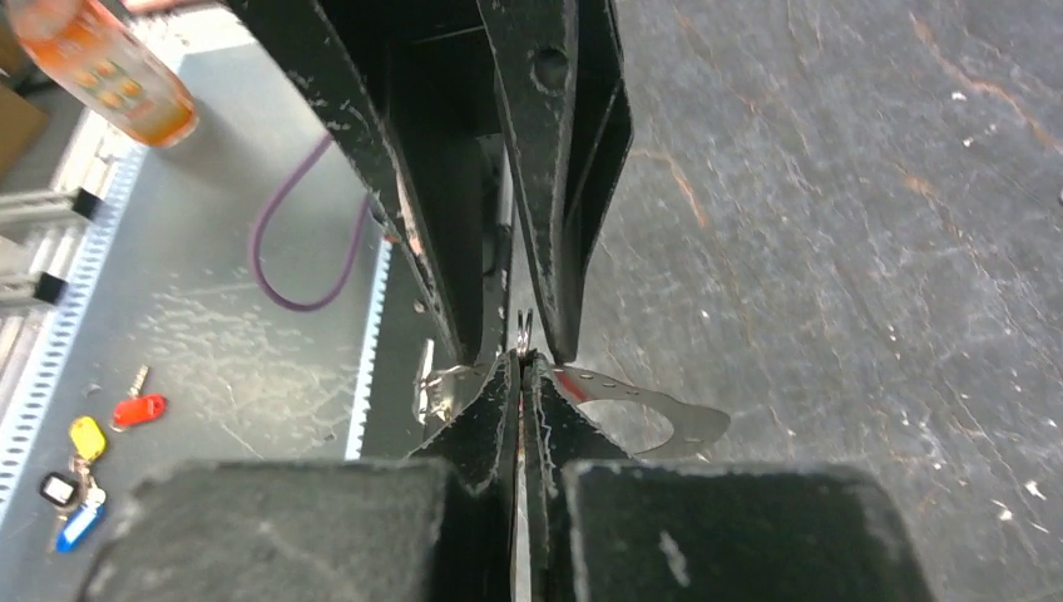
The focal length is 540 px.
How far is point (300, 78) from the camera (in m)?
0.122
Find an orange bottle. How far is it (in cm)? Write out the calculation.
Pixel: (79, 43)
Endpoints: (72, 93), (130, 34)
Size in the image = √((130 − 72)² + (93 − 34)²) = 83 px
True size ≈ 8.4 cm
Depth = focal length × true size ÷ size in the image = 540 × 8.4 ÷ 83 = 54.7 cm
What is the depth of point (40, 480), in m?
0.498
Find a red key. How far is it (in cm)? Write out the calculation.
Pixel: (138, 410)
Endpoints: (111, 418), (166, 401)
Size in the image = √((166 − 111)² + (418 − 401)²) = 58 px
True size ≈ 5.4 cm
Depth = focal length × true size ÷ size in the image = 540 × 5.4 ÷ 58 = 50.3 cm
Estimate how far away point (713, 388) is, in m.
0.403
